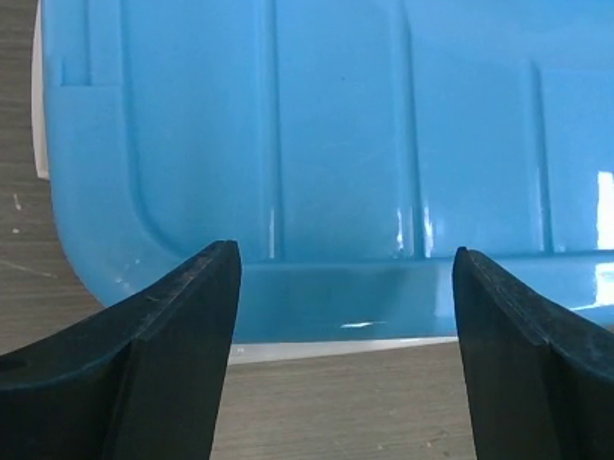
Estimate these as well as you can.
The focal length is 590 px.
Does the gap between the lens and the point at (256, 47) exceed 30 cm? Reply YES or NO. NO.
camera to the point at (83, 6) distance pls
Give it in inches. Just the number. 6.9
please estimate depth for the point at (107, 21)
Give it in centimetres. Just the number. 17.5
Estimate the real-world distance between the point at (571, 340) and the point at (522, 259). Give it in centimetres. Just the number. 10.7
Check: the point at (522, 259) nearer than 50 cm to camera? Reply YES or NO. YES.
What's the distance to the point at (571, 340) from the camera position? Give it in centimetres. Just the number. 8.5
